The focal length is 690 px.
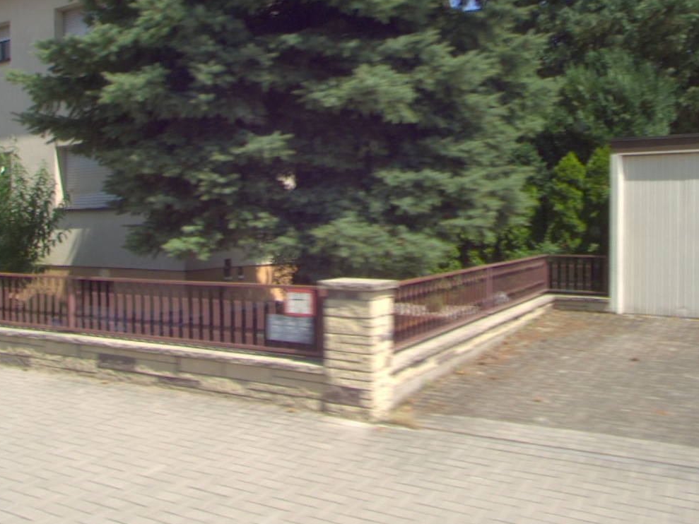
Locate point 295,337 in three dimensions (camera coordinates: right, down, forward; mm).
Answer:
(-435, 573, 5510)

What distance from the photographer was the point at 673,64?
13693mm

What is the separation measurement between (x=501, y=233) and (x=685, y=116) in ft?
25.5

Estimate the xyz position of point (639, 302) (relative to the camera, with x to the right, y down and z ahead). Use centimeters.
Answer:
(397, 52, 975)

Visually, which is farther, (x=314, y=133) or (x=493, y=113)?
(x=493, y=113)

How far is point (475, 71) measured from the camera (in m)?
6.50

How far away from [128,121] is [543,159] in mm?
8492

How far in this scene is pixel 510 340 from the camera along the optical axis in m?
8.19

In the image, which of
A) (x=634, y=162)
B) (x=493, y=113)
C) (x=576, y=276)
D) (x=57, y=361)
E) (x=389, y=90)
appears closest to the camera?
(x=389, y=90)

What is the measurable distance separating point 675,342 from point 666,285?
5.95 feet

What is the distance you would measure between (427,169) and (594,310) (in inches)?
165

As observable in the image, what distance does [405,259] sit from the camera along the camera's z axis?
256 inches

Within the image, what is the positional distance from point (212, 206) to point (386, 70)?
2.13 m

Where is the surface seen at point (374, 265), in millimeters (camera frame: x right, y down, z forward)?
(226, 27, 6455)

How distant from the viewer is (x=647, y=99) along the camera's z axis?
40.4ft

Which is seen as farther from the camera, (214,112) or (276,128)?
(276,128)

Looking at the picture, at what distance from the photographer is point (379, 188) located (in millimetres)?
6817

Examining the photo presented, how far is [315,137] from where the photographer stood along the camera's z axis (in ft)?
22.3

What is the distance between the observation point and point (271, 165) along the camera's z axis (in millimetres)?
6680

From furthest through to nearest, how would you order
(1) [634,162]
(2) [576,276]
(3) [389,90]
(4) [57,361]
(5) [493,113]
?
(2) [576,276], (1) [634,162], (5) [493,113], (4) [57,361], (3) [389,90]

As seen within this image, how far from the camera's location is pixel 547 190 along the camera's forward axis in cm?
1276

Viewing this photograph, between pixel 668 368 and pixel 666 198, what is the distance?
11.5 feet

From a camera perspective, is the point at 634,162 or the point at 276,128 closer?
the point at 276,128
